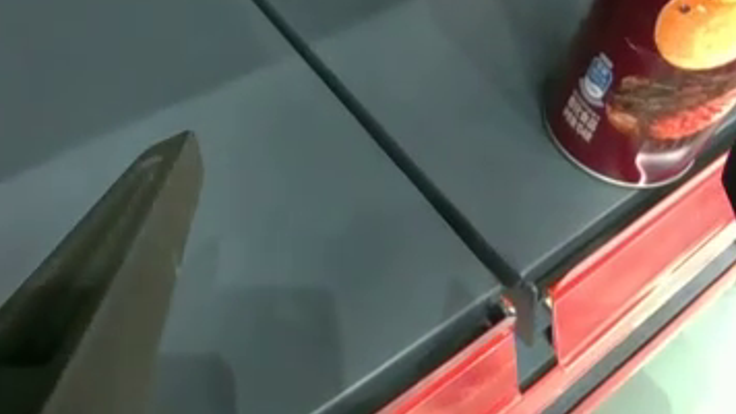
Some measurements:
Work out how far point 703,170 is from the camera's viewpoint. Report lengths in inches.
roughly 10.8 in
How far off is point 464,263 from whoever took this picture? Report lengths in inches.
roughly 9.5 in
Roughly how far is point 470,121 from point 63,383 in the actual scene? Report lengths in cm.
roughly 22.2 cm
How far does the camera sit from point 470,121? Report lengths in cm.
roughly 28.0 cm
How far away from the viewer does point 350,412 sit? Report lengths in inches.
roughly 8.3 in
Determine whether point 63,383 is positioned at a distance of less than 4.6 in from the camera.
yep
